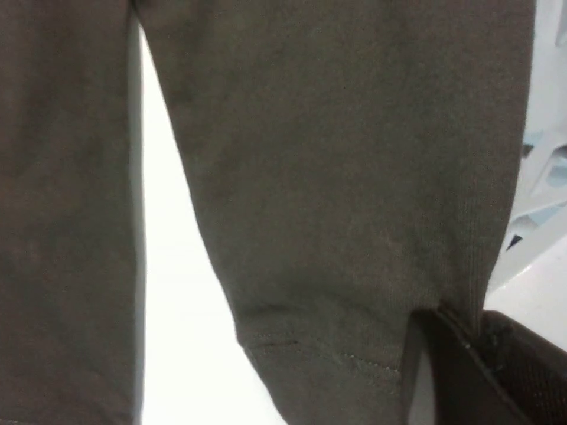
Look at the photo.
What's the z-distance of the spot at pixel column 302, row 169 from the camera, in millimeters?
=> I'd estimate 183 millimeters.
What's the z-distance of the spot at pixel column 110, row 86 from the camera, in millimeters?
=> I'd estimate 199 millimeters.
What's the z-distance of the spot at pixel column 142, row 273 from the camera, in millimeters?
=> I'd estimate 212 millimeters.
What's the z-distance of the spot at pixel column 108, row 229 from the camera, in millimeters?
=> I'd estimate 208 millimeters.
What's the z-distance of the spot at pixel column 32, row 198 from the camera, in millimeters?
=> I'd estimate 202 millimeters.
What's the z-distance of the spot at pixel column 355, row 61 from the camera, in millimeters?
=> I'd estimate 173 millimeters.
